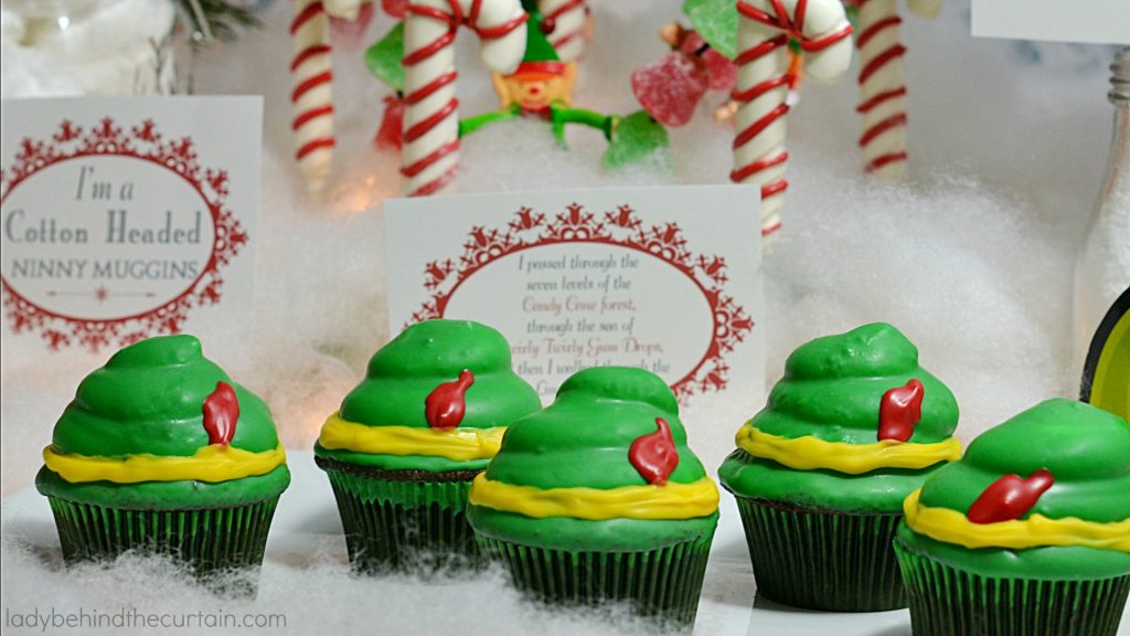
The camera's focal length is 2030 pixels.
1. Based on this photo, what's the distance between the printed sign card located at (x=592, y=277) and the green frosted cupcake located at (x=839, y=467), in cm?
16.0 centimetres
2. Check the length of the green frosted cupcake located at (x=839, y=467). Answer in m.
0.082 metres
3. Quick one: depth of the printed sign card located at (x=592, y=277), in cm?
68.9 centimetres
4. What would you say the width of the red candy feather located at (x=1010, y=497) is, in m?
0.011 metres
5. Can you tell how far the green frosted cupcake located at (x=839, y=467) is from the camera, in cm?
55.3 centimetres
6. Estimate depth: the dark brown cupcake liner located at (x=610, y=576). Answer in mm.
536 millimetres
